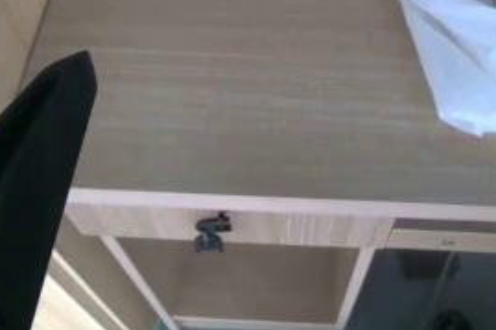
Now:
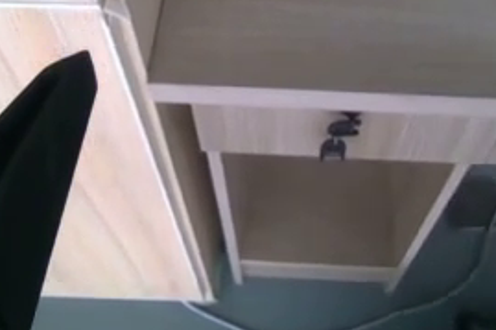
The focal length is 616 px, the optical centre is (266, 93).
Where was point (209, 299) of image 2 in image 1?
out of view
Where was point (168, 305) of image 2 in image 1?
out of view
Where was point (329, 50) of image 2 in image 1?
[194, 143]
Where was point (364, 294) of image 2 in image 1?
out of view
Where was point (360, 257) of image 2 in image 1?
[298, 312]
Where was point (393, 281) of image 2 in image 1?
out of view
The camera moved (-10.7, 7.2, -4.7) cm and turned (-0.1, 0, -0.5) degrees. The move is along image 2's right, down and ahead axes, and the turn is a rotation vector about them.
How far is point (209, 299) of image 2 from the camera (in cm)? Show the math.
Same point in image 1: out of view, so can't triangulate
Estimated depth: about 103.7 cm
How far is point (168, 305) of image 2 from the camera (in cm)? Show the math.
Same point in image 1: out of view, so can't triangulate
Estimated depth: about 108.6 cm
